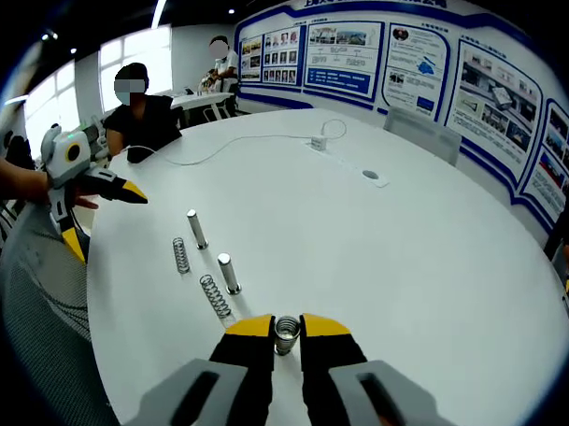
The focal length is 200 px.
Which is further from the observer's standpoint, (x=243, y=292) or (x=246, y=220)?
(x=246, y=220)

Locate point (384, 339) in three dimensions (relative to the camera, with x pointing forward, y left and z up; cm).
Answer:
(15.6, -10.5, -13.2)

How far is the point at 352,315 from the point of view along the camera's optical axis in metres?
0.18

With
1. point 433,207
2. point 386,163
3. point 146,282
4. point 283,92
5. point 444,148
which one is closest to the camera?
point 146,282

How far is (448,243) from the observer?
0.874 feet

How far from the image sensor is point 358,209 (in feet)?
1.06

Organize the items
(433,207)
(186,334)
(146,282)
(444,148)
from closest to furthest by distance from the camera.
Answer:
1. (186,334)
2. (146,282)
3. (433,207)
4. (444,148)

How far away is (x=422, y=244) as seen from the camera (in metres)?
0.26

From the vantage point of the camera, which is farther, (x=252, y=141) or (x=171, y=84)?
(x=171, y=84)

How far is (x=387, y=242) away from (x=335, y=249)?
0.09 meters

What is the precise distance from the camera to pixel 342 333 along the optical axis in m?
0.07

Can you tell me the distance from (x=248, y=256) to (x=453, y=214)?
0.46 m

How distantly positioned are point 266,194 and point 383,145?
545mm

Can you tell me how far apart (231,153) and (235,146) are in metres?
0.05

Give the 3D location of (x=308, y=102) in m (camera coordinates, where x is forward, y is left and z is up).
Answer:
(2.612, -0.352, 1.667)

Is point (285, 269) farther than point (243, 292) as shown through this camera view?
Yes

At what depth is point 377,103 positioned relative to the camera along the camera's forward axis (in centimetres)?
178.3

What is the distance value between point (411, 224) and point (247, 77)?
176.30 inches

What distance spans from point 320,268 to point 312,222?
8.2 cm

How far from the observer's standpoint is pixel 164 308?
17.2 cm

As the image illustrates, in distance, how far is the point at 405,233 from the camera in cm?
28.3

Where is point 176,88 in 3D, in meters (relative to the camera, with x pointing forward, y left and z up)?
(3.222, 2.393, 2.784)

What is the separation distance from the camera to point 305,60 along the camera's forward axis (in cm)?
222.1
